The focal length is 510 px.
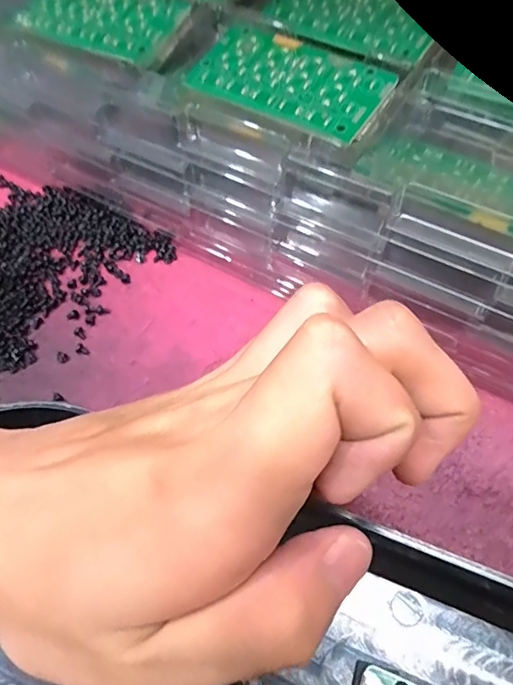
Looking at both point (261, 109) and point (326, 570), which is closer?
point (326, 570)

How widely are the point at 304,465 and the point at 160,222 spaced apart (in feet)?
0.82

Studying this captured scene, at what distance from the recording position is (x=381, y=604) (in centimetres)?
20.1

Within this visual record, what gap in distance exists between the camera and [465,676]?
0.620 feet

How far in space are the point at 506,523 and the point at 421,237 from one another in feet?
0.42

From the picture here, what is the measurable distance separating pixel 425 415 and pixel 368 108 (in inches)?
6.42

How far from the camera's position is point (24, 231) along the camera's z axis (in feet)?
1.01

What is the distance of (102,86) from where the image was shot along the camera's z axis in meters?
0.25

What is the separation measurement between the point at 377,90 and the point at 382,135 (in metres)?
0.02

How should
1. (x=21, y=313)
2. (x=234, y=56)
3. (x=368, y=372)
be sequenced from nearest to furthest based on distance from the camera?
(x=368, y=372) < (x=234, y=56) < (x=21, y=313)

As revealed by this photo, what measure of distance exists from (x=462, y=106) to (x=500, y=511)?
0.19m

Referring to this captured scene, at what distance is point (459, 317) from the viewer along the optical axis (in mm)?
226

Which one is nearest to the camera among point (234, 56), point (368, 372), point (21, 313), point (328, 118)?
point (368, 372)

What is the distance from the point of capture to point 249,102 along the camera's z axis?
24.1 cm

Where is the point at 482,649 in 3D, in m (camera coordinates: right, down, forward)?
(0.086, 0.117, 0.194)

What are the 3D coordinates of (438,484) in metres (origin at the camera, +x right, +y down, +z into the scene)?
(0.081, 0.063, 0.227)

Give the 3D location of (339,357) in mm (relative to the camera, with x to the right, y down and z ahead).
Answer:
(15, 3, 93)

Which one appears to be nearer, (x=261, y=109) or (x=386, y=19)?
(x=261, y=109)

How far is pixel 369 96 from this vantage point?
230 millimetres

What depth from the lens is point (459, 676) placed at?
0.621 feet

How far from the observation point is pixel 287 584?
10.5cm

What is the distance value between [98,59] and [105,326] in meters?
0.13

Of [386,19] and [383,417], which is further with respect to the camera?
[386,19]
